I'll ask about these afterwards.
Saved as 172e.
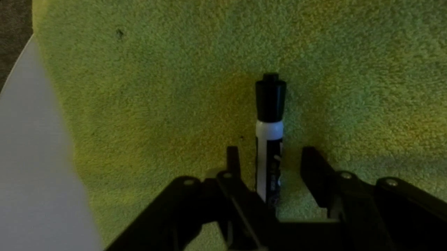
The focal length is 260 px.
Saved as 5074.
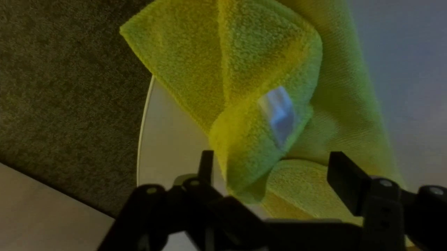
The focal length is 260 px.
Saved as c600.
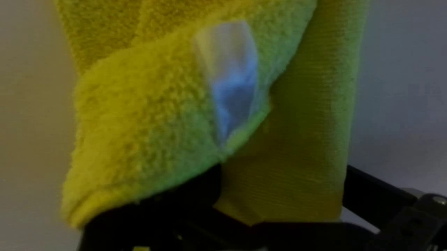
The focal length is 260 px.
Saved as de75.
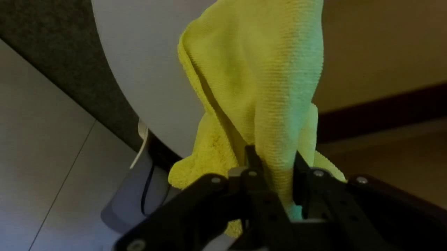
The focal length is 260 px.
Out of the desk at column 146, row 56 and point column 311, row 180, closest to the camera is point column 311, row 180.
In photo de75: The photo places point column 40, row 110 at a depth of 66 in.
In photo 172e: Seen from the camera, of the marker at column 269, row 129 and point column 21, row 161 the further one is point column 21, row 161.
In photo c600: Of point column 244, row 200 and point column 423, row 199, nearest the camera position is point column 423, row 199.
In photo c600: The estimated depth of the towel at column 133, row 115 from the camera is 4 in.
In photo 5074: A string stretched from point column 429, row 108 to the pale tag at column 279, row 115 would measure 5 in.
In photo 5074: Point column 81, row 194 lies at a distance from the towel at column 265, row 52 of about 76 in.
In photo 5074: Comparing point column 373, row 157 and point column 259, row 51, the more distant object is point column 373, row 157.
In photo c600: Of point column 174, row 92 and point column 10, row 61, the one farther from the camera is point column 10, row 61.
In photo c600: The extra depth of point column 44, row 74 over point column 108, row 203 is 2 in.
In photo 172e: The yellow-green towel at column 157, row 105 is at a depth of 7 in.
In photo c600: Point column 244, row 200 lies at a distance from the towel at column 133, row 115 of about 3 in.
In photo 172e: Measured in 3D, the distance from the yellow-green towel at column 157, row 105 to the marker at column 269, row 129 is 3 in.
